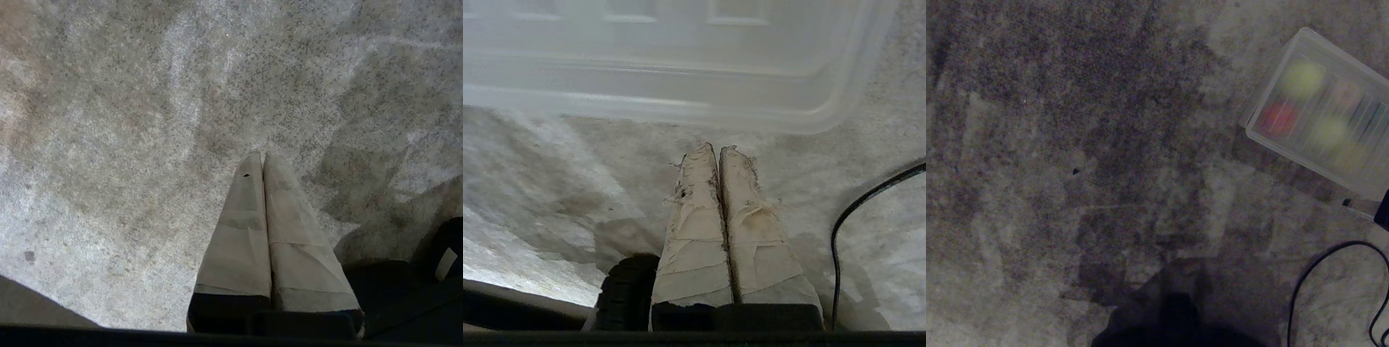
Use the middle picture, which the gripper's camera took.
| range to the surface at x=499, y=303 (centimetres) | 121.0 |
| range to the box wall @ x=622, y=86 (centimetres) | 21.4 |
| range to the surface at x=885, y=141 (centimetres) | 20.4 |
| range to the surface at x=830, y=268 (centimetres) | 36.0 |
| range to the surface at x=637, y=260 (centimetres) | 45.3 |
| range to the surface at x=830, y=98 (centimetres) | 18.8 |
